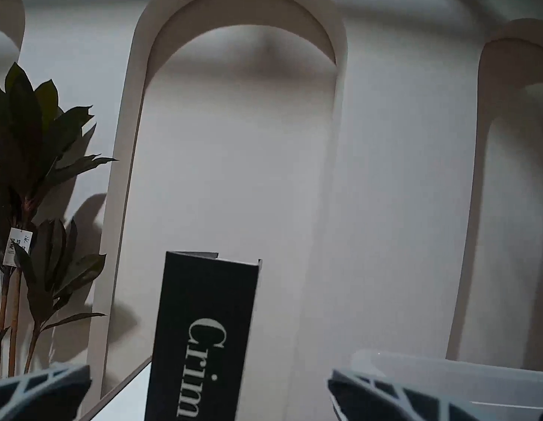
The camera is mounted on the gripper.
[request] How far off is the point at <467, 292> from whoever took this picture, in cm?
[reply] Roughly 147.1 centimetres.
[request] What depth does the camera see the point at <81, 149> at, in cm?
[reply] Roughly 128.2 centimetres.
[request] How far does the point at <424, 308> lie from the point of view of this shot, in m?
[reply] Roughly 1.273 metres.
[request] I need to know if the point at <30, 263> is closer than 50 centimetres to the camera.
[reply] No.
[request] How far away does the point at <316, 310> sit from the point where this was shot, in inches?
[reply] Roughly 49.5 inches.
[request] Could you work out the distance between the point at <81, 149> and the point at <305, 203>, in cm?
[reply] Roughly 87.9 centimetres.
